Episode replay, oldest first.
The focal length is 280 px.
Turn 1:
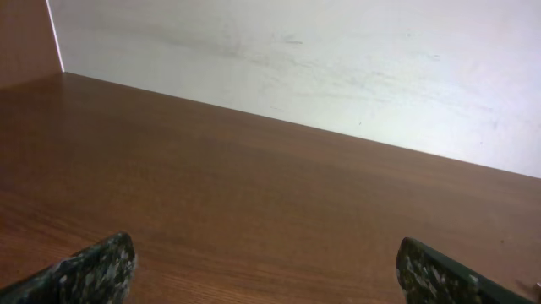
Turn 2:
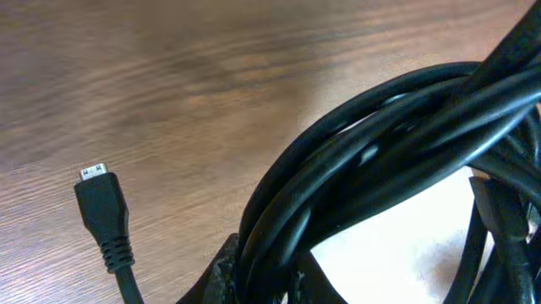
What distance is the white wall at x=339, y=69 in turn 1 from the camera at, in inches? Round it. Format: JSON {"value_in": 22}
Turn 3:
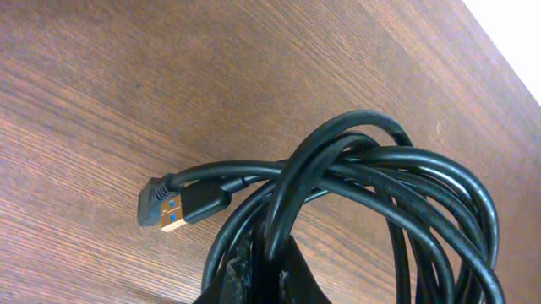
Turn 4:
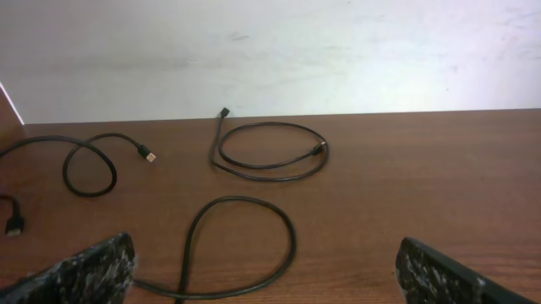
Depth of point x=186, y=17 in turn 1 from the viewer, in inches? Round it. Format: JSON {"value_in": 22}
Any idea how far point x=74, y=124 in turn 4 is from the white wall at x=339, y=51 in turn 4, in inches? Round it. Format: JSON {"value_in": 24}
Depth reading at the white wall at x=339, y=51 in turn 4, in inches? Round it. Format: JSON {"value_in": 22}
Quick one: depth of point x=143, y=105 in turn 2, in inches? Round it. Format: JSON {"value_in": 7}
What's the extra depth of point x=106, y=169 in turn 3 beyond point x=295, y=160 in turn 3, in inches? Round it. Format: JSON {"value_in": 4}
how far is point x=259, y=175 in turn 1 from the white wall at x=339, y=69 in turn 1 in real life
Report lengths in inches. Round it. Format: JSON {"value_in": 11}
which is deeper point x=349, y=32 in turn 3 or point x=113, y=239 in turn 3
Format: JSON {"value": "point x=349, y=32 in turn 3"}
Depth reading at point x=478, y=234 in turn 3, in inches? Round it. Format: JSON {"value_in": 4}
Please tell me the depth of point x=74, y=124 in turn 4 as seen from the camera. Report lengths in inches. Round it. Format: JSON {"value_in": 24}
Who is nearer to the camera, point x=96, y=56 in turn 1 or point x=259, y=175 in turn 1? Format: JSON {"value": "point x=259, y=175 in turn 1"}
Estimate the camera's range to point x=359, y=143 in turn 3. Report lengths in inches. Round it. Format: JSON {"value_in": 4}
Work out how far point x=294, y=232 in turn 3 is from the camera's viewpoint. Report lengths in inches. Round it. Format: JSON {"value_in": 11}
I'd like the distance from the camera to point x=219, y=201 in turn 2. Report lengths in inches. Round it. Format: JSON {"value_in": 8}
